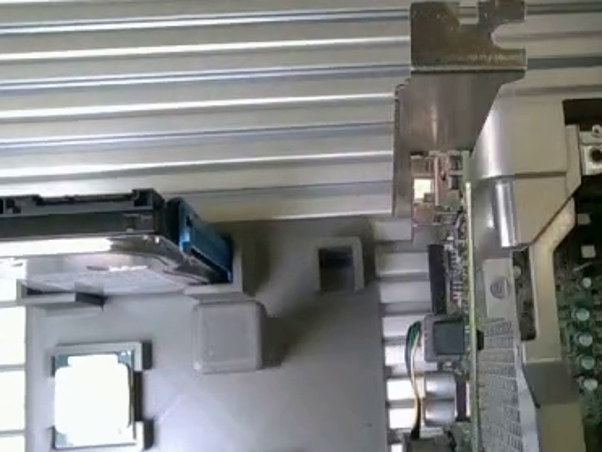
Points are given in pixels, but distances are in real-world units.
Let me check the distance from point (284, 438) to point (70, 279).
Roughly 15.6 cm in a straight line.
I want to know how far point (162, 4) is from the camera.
Maybe 46.0 cm.
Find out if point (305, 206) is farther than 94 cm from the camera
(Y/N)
N
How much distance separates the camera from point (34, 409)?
The depth is 40.1 cm.
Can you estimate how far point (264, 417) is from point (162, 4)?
Roughly 28.6 cm.
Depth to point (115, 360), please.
Approximately 39.3 cm.
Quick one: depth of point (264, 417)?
That's 39.2 cm.
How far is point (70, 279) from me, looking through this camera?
That's 33.5 cm.
